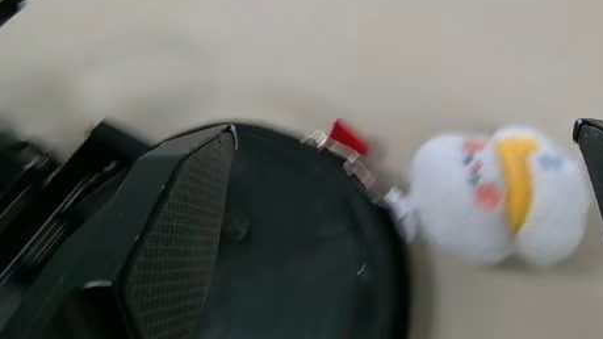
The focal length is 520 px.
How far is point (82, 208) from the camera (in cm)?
22.3
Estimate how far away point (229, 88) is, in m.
0.32
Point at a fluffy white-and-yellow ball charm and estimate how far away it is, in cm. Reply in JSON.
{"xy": [505, 195], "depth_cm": 18.2}
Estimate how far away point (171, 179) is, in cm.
7.4
